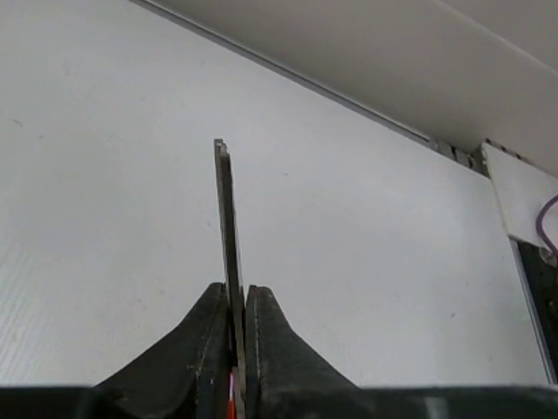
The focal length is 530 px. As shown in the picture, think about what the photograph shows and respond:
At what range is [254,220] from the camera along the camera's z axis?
479mm

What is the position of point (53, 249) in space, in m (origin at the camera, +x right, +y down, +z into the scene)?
(-0.159, 0.028, 0.366)

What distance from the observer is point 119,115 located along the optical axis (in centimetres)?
48.7

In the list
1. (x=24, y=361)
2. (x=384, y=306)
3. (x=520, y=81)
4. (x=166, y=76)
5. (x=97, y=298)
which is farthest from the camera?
(x=520, y=81)

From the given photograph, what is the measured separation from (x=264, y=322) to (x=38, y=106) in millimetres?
410

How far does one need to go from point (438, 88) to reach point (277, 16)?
246 mm

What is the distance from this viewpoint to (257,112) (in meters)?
0.595

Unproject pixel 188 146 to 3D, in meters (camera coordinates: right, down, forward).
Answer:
(-0.086, -0.059, 0.503)

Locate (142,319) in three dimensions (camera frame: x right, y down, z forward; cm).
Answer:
(-9.5, 7.7, 36.2)

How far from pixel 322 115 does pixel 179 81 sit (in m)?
0.183

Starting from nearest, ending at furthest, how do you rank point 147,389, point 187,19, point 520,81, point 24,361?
1. point 147,389
2. point 24,361
3. point 187,19
4. point 520,81

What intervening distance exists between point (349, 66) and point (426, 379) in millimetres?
455

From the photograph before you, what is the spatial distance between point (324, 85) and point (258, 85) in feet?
0.497

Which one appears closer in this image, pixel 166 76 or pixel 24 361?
pixel 24 361

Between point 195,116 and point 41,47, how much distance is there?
0.516 ft

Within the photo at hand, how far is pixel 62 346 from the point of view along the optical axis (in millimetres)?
324

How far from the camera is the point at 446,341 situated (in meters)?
0.493

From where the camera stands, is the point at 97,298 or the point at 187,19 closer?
the point at 97,298

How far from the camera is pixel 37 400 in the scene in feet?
0.106

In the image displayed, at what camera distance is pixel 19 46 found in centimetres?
48.7

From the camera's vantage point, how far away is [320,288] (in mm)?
462

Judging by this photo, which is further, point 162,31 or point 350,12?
point 350,12

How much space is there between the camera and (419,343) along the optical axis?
475mm
